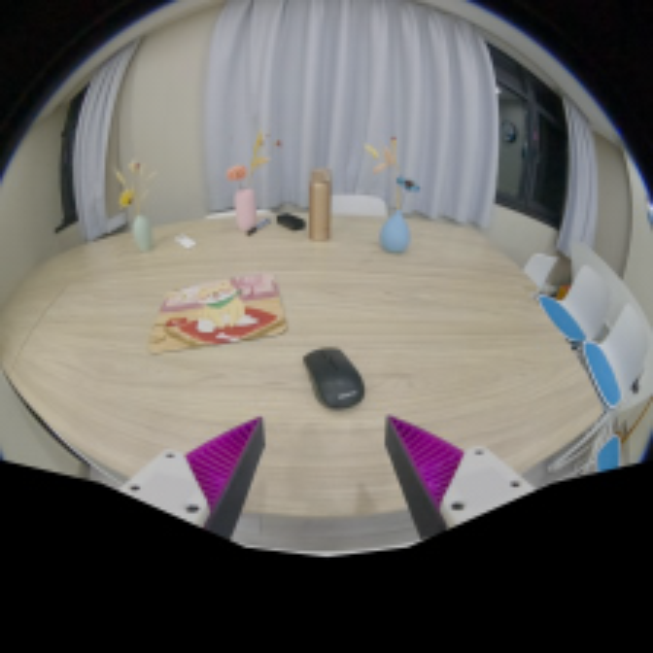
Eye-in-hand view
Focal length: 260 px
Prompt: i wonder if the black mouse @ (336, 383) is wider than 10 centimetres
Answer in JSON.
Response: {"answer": false}

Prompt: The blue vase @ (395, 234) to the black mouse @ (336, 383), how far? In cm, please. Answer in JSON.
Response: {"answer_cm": 48.9}

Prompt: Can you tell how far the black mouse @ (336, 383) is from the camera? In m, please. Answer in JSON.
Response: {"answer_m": 0.309}

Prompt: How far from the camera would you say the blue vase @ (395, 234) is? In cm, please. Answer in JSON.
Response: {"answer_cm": 64.1}

